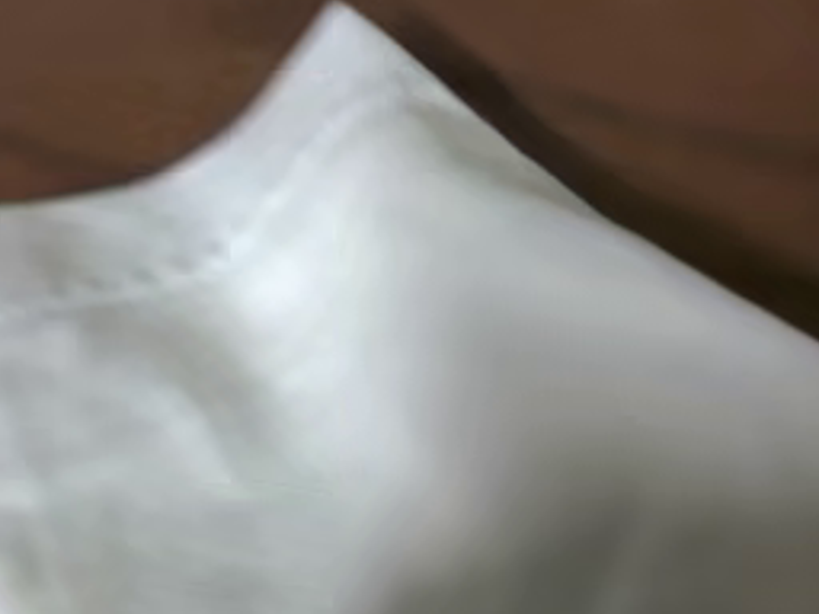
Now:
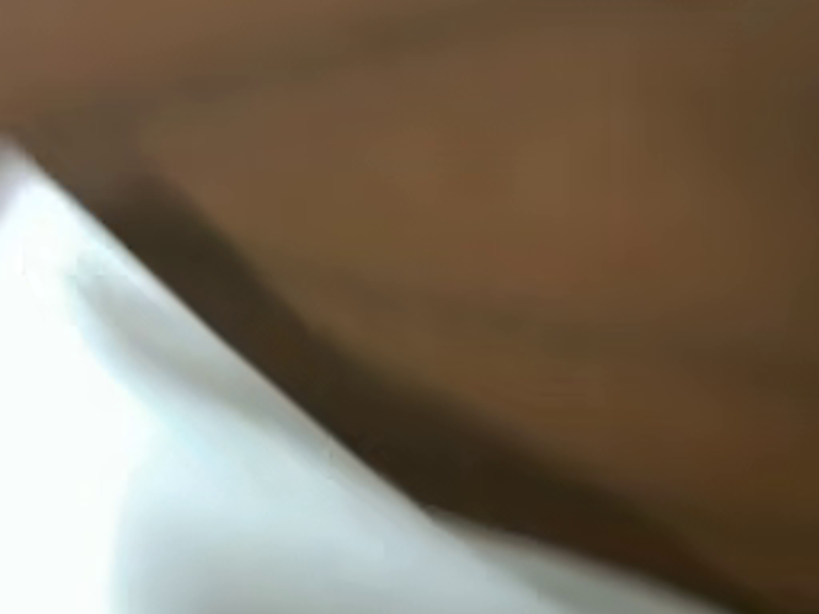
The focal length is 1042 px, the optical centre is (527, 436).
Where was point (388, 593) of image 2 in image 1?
[662, 365]
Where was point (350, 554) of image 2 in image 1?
[628, 334]
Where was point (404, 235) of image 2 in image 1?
[652, 67]
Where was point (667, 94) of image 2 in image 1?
out of view
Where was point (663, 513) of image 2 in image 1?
out of view
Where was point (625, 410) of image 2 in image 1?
out of view
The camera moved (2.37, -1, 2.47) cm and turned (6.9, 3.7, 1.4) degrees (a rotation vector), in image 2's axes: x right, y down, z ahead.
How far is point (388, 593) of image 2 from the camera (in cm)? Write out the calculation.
Match in image 1: (662, 365)
Lens distortion: small
With the camera's turn undone = (662, 365) rotated by (-6.9, -3.7, -1.4) degrees = (594, 488)
Shift in x = 594 - 388 = 206 px
Pixels from centre = 594 - 527 = 67 px
Depth = (focal length * move right - pixels from centre * move ahead) / shift = (1042 * 2.37 - 67 * 2.47) / 206 = (2469.54 - 165.49) / 206 = 2304.05 / 206 = 11.2 cm
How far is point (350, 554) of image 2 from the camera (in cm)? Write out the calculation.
Match in image 1: (628, 334)
Lens distortion: small
With the camera's turn undone = (628, 334) rotated by (-6.9, -3.7, -1.4) degrees = (559, 458)
Shift in x = 559 - 350 = 209 px
Pixels from centre = 559 - 527 = 32 px
Depth = (focal length * move right - pixels from centre * move ahead) / shift = (1042 * 2.37 - 32 * 2.47) / 209 = (2469.54 - 79.04) / 209 = 2390.5 / 209 = 11.4 cm
